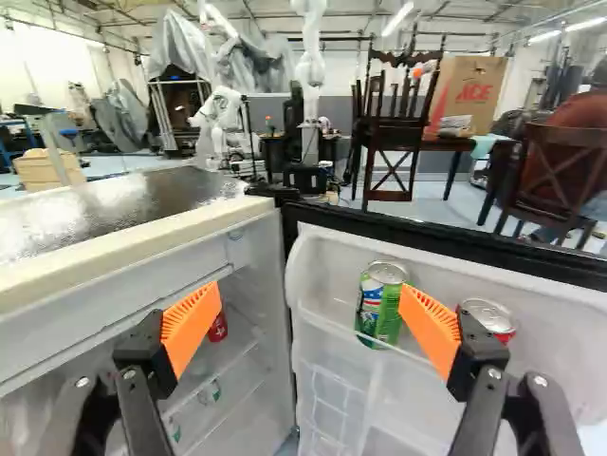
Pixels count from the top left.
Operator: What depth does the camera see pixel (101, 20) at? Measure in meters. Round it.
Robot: 5.59m
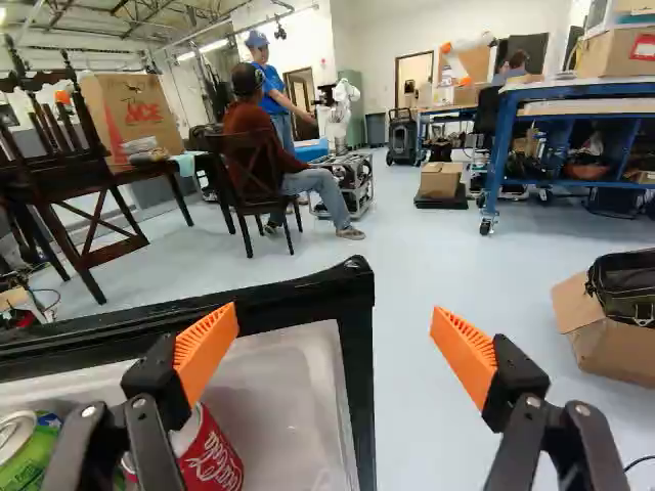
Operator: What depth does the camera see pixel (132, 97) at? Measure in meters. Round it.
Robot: 1.82m
